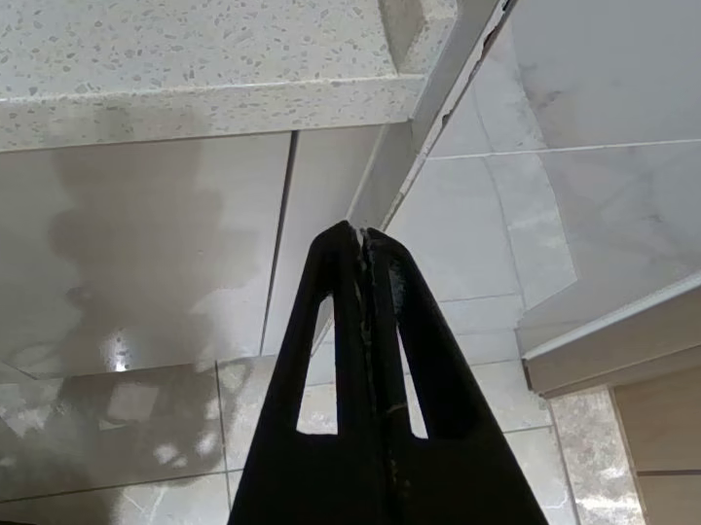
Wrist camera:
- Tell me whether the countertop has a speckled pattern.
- Yes, it is speckled.
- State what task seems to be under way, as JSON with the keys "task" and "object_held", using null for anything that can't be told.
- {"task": null, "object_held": null}
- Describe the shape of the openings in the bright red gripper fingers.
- The gripper fingers are black, not bright red, and their openings are long and narrow.
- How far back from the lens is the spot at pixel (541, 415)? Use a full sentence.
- The z-distance from the camera to the spot at pixel (541, 415) is 103.2 centimeters.
